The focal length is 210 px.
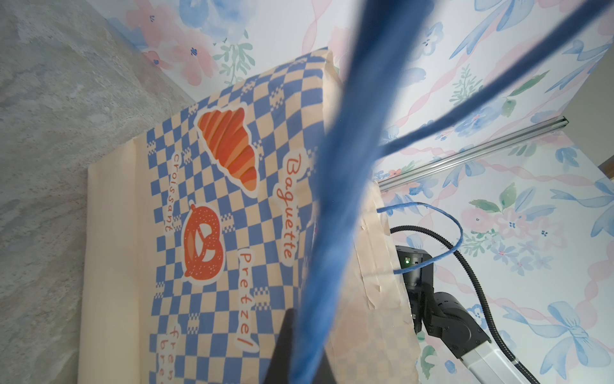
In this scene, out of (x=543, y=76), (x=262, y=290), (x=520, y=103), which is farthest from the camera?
(x=520, y=103)

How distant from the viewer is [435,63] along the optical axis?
516mm

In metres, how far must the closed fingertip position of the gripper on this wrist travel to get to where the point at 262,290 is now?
0.058

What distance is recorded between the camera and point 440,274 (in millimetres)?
762

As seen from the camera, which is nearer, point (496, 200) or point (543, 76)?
point (543, 76)

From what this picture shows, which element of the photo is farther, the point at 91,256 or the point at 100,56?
the point at 100,56

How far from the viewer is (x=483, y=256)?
2.394ft

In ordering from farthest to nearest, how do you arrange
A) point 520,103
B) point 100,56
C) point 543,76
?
1. point 520,103
2. point 543,76
3. point 100,56

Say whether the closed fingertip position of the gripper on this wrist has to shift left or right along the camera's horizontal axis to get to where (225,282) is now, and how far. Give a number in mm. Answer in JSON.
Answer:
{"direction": "left", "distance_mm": 56}

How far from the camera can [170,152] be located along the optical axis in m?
0.197

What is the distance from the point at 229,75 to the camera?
43.6 centimetres

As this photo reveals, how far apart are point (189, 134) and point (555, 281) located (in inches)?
39.77

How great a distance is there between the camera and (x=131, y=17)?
333 millimetres

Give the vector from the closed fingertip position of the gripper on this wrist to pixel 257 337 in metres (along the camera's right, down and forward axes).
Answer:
(-0.029, 0.035, 0.047)

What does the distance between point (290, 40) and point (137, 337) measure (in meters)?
0.468

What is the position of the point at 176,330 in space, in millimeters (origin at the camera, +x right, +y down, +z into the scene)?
(-102, 101, 174)

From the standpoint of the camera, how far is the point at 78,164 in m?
0.227

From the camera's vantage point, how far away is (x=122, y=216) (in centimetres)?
20.9

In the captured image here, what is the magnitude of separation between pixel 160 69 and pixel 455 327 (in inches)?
25.70

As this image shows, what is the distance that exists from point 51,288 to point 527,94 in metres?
1.069

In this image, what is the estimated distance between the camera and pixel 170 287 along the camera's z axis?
0.184 m

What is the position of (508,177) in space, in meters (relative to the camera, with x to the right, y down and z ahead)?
(0.751, -0.067, 0.778)

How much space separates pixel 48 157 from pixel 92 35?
18.8 centimetres

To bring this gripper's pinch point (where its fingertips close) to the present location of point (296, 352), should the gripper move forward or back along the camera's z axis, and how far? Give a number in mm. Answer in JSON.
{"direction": "back", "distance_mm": 26}

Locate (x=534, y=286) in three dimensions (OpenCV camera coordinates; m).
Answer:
(0.712, 0.254, 0.654)

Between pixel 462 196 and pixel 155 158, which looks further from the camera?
pixel 462 196

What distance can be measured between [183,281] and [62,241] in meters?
0.129
